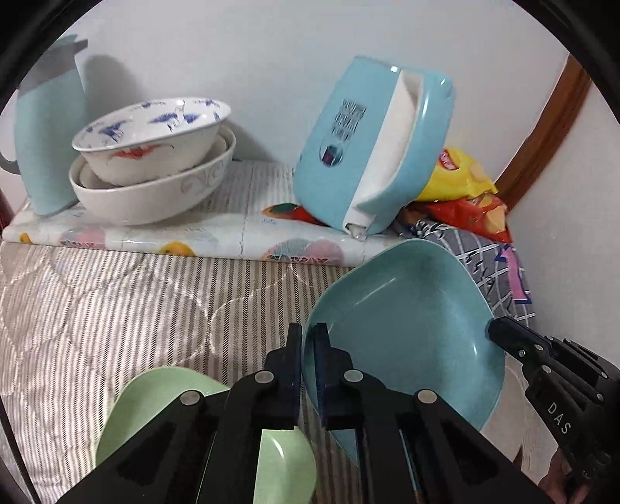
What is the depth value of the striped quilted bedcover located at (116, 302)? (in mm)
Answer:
About 165 mm from the camera.
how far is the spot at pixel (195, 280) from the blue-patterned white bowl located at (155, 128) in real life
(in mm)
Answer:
About 221 mm, straight-line.
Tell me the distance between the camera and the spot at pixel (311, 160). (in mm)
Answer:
243 mm from the camera.
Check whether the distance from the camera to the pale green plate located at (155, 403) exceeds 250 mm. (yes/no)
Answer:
No
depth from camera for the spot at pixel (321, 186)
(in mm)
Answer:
The camera is 246 mm from the spot at pixel (321, 186).
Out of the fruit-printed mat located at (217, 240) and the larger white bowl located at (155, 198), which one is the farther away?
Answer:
That's the fruit-printed mat.
